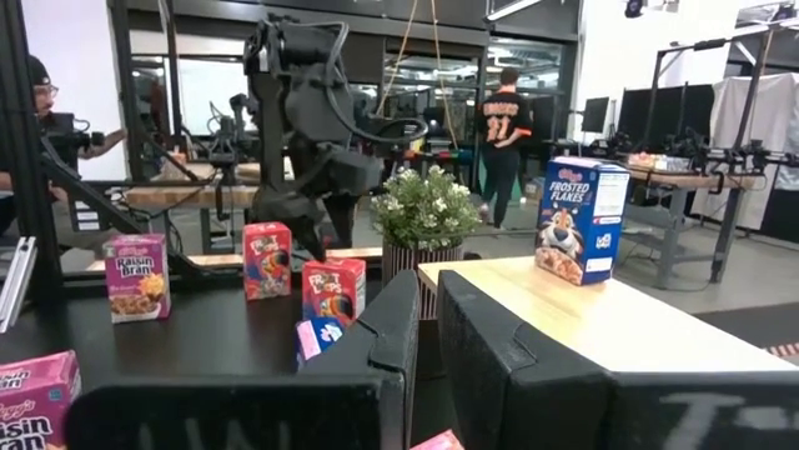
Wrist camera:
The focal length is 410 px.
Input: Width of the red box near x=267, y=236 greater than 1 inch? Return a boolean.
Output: true
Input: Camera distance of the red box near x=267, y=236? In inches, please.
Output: 27.0 inches
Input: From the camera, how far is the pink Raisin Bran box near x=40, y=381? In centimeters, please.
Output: 26.9 centimeters
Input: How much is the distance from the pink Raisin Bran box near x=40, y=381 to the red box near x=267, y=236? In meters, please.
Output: 0.426 meters
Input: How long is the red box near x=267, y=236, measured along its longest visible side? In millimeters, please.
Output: 127 millimeters
